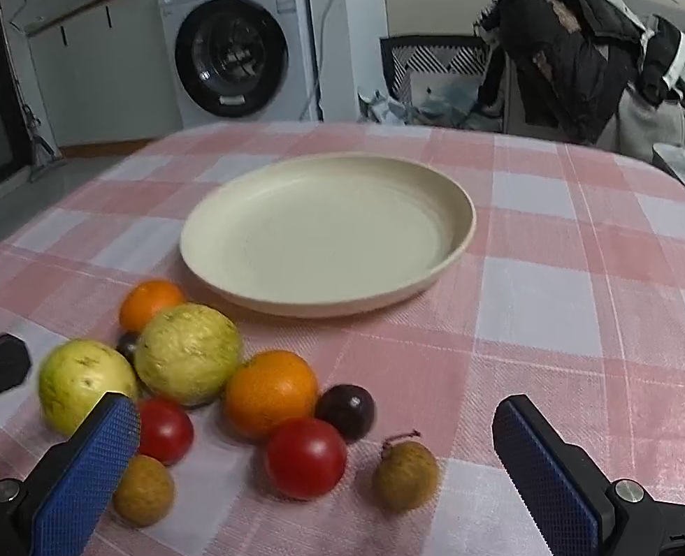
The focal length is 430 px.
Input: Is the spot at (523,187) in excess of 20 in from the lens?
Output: no
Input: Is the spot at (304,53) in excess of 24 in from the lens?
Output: yes
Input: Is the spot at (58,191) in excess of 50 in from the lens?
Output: yes
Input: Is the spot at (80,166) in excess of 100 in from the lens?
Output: no
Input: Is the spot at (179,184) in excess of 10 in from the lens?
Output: yes
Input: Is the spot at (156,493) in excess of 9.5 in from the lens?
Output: no
